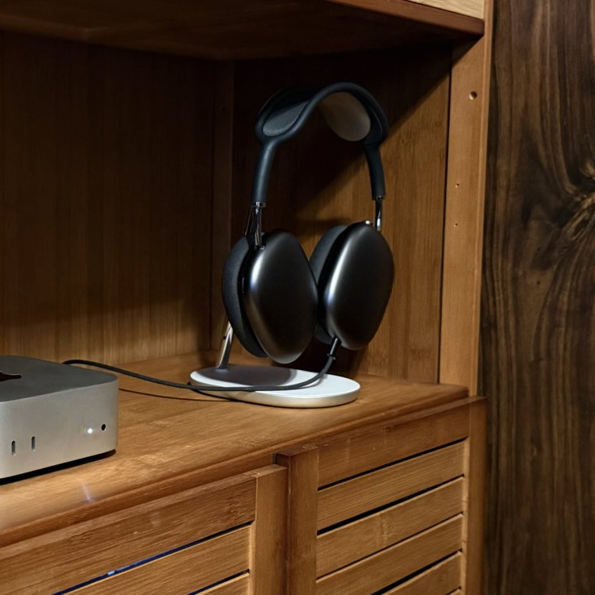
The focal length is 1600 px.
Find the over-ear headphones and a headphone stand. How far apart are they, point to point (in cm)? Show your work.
Over-ear headphones: pixel (334, 263), depth ≈ 112.6 cm
Headphone stand: pixel (274, 377), depth ≈ 119.4 cm
Difference in the image plane ≈ 9.1 cm
Depth difference = 119.4 - 112.6 = 6.8 cm
Straight-line distance = √(difference in the image plane² + depth difference²) = √(9.1² + 6.8²) = 11.4 cm
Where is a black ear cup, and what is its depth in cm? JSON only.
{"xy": [279, 297], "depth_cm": 107.8}
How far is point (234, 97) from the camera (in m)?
1.321
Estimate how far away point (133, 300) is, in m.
1.294
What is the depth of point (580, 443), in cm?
115.2
